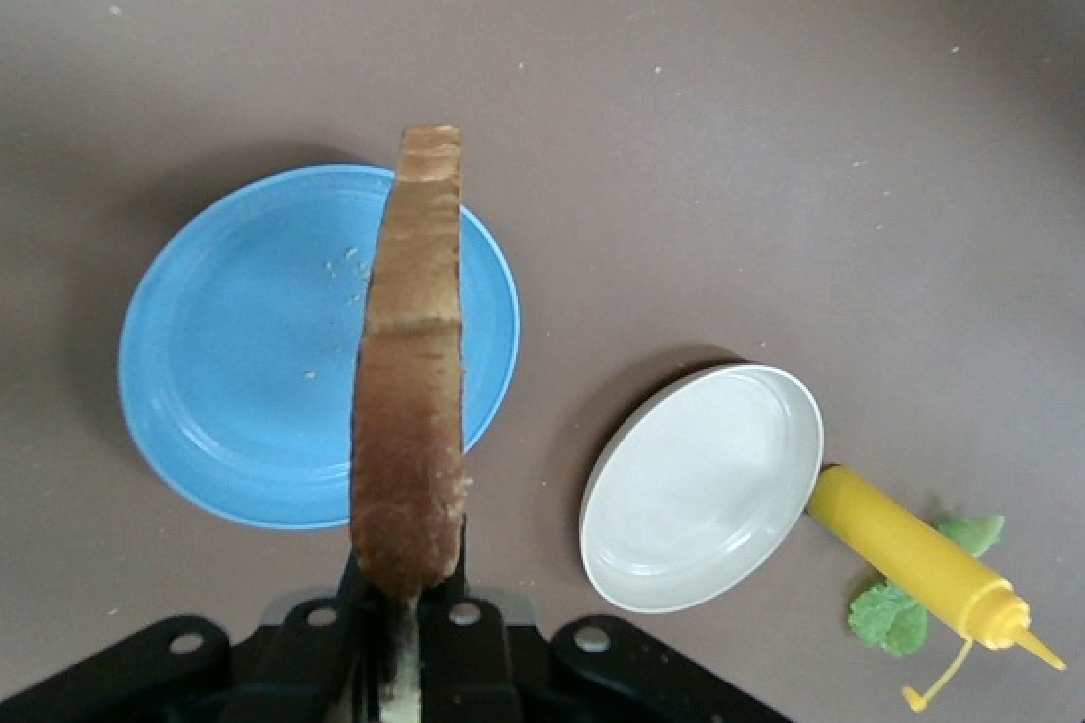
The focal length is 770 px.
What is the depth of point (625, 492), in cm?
52.6
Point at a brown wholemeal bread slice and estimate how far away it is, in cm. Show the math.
Position in the image: (406, 398)
Opposite edges: (358, 363), (461, 363)
Size in pixels = 461 - 358 = 103 px
Actual size ≈ 1.6 cm
Depth = focal length · actual size / size in pixels = 770 · 1.6 / 103 = 12.0 cm
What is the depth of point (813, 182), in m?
0.495
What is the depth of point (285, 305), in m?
0.382
